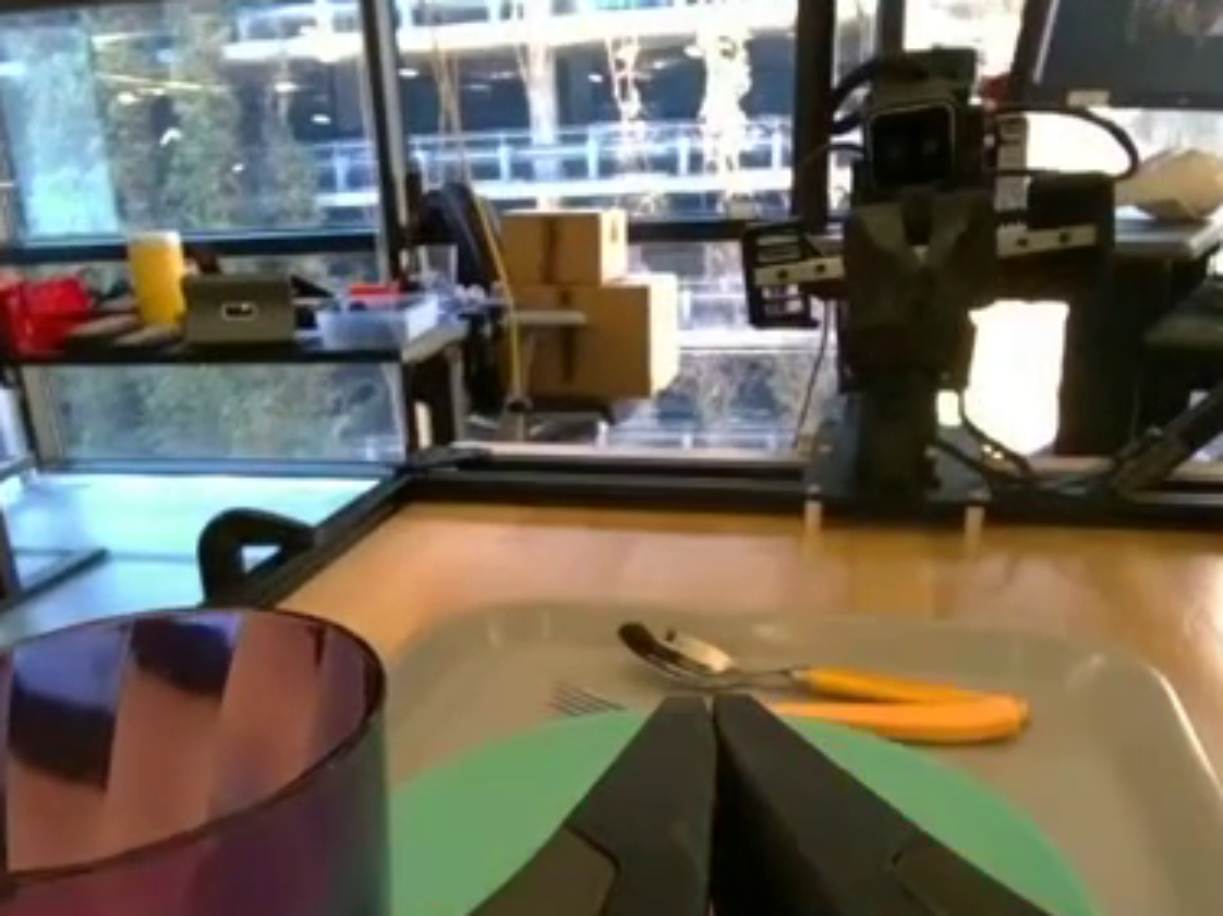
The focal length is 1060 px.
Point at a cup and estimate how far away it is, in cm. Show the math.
Location: (155, 246)
Edge pixels: (156, 233), (156, 325)
Size in pixels = 325 - 233 = 92 px
Actual size ~ 17.8 cm
Distance from the camera = focal length * actual size / size in pixels = 1060 * 17.8 / 92 = 205.1 cm
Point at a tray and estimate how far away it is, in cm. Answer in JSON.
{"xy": [1106, 776], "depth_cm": 41.6}
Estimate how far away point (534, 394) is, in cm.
278.5
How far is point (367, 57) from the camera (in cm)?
299.1
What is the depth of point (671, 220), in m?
3.039
